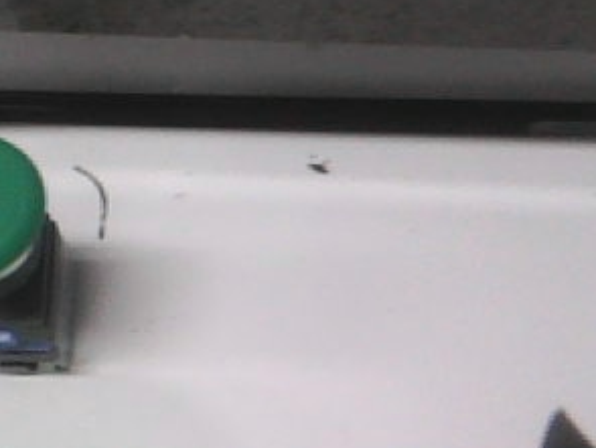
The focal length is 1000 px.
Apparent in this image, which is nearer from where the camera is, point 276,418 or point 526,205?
point 276,418

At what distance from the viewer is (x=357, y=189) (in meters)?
0.312

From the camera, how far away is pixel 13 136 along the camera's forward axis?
1.023ft

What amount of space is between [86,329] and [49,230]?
4.0 centimetres

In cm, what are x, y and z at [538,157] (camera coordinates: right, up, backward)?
(7.4, 2.0, -32.2)

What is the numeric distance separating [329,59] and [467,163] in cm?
5.7

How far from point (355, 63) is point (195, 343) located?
3.74 inches

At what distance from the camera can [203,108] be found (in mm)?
324

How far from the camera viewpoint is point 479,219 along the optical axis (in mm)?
310

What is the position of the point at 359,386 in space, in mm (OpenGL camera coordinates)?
(17, -46, -282)

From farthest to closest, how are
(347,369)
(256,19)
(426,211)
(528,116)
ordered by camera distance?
1. (528,116)
2. (426,211)
3. (347,369)
4. (256,19)

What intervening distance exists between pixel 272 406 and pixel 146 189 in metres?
0.079

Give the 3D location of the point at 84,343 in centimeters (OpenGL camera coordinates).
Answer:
(-6.1, -3.4, -27.9)

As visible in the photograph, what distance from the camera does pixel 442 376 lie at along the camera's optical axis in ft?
0.938

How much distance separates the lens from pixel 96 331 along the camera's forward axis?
0.281 meters

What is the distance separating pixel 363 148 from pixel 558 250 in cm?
6.5

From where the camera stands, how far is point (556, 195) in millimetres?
316

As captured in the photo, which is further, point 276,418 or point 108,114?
point 108,114

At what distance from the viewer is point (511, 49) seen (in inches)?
10.77

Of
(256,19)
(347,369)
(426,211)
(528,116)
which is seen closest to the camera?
(256,19)

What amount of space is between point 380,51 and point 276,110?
0.149ft

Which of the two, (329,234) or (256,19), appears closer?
(256,19)

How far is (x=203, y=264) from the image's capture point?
0.296 m
